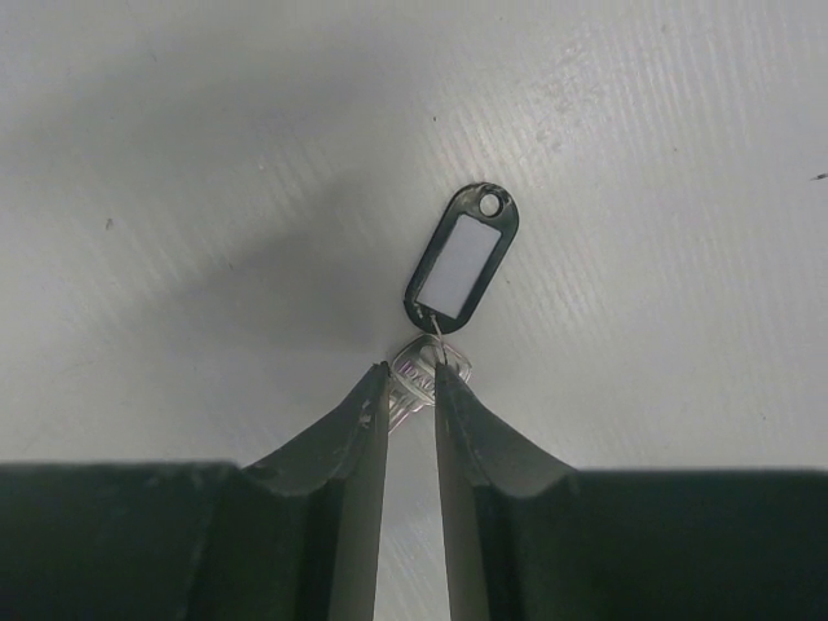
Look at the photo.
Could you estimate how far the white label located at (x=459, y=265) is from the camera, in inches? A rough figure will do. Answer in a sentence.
The white label located at (x=459, y=265) appears at a camera distance of 6 in.
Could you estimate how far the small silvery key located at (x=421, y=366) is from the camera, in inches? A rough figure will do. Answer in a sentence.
The small silvery key located at (x=421, y=366) appears at a camera distance of 6 in.
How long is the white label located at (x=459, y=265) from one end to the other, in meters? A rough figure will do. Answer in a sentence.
Along its longest axis, the white label located at (x=459, y=265) measures 0.03 m.
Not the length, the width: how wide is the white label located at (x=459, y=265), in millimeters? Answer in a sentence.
The white label located at (x=459, y=265) has a width of 13 mm.
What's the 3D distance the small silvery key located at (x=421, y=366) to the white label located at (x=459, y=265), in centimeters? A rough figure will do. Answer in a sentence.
The distance separating the small silvery key located at (x=421, y=366) and the white label located at (x=459, y=265) is roughly 3 cm.
